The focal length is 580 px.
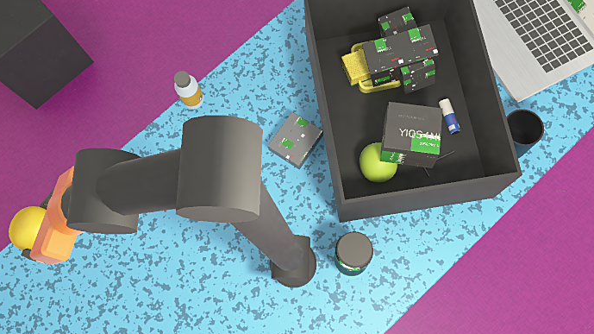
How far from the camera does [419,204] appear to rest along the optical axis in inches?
41.99

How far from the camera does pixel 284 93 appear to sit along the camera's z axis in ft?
3.952

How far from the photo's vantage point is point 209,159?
1.435 ft

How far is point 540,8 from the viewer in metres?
1.217

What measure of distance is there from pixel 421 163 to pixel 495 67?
0.976ft

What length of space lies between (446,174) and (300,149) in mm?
289

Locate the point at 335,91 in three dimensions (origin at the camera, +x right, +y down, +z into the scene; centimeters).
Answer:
(8.0, -15.7, 119.8)

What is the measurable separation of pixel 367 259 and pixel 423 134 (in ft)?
0.789

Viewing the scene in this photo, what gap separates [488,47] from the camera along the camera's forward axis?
3.932 ft

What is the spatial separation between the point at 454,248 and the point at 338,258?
25.7 centimetres

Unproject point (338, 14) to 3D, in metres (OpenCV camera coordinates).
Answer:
(0.082, -0.302, 1.142)

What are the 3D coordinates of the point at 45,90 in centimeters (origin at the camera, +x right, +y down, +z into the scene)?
(-88.1, -26.8, 199.0)

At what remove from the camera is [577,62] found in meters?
1.181

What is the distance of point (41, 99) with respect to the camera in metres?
2.014

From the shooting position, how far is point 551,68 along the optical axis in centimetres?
117.9

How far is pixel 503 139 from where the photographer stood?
1005 mm
